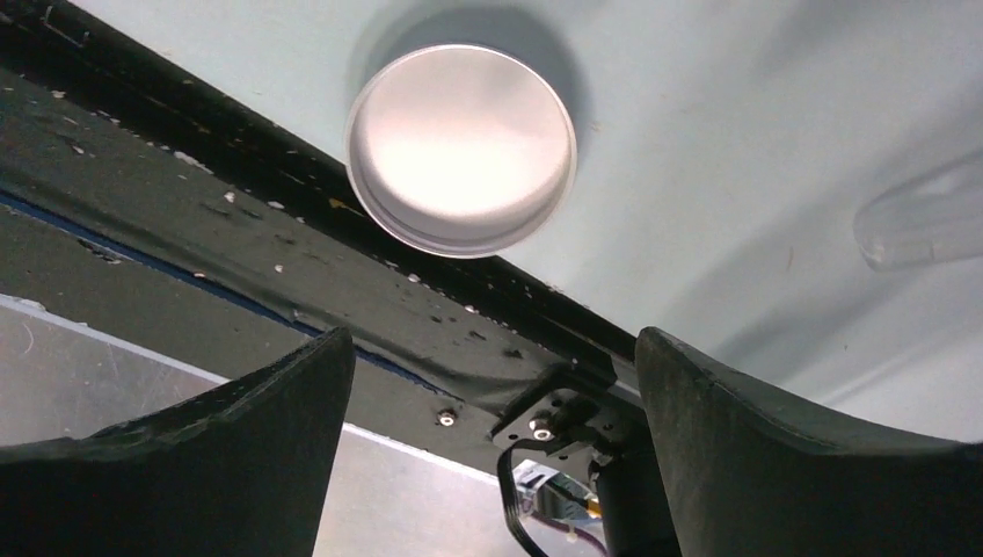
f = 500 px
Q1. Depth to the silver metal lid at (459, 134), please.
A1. 19.0 centimetres

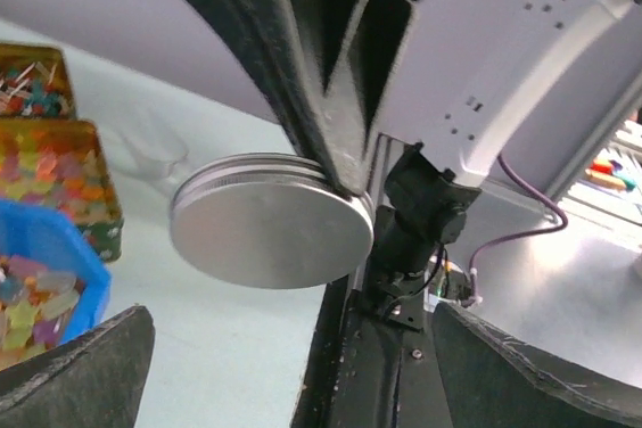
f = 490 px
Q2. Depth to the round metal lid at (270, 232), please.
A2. 19.0 centimetres

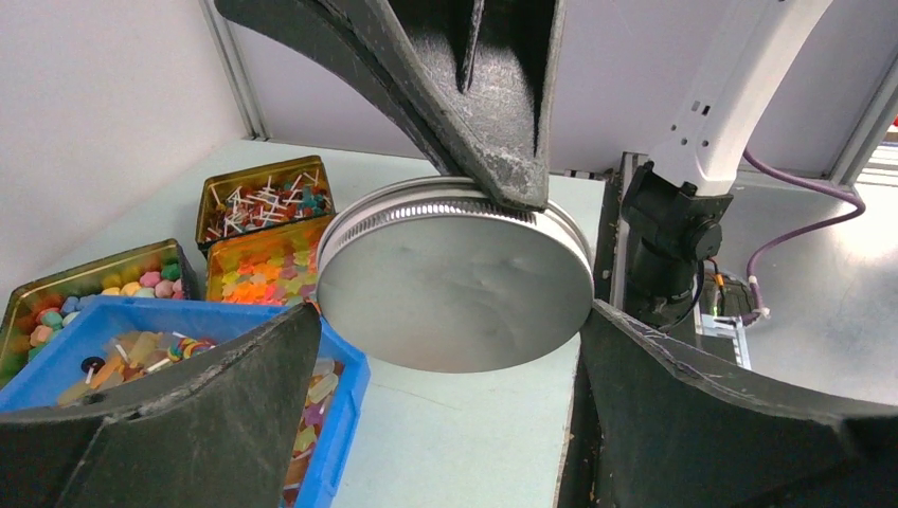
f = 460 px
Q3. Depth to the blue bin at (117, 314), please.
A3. 39.8 centimetres

